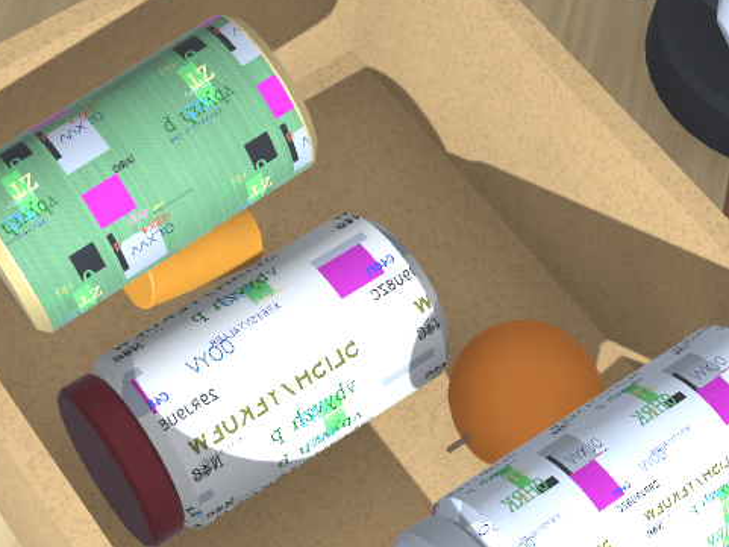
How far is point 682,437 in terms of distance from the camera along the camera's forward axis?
1.872 feet

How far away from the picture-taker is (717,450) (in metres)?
0.572

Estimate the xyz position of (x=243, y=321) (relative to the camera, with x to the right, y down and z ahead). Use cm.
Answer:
(-4.5, 1.8, 65.2)

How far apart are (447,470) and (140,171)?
0.629 feet

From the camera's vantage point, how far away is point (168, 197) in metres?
0.609

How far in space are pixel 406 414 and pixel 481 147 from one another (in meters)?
0.120

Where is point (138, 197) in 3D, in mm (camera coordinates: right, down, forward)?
(-78, -26, 604)

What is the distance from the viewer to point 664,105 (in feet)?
2.641

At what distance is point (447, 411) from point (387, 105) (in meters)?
0.154

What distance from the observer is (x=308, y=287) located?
660 millimetres

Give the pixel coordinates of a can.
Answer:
(135, 170)

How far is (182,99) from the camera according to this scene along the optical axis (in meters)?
0.610

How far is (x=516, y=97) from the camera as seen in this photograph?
70.2cm

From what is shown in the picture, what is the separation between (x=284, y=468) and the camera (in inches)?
26.15

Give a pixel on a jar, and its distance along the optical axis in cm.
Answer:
(255, 378), 64.3 cm
